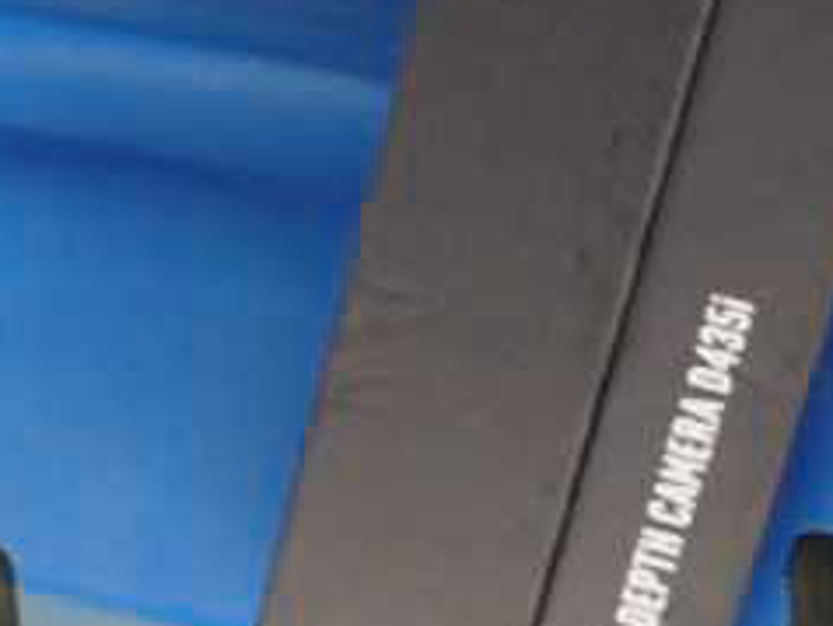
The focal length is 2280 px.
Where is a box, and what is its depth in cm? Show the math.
Location: (614, 313)
Edges: (355, 260), (806, 389)
Apparent size = √((806 − 355)² + (389 − 260)²) = 469 px
Physical size ≈ 5.0 cm
Distance = focal length × physical size ÷ apparent size = 2280 × 5.0 ÷ 469 = 24.3 cm
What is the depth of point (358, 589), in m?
0.253
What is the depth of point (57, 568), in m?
0.354
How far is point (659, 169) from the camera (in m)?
0.237
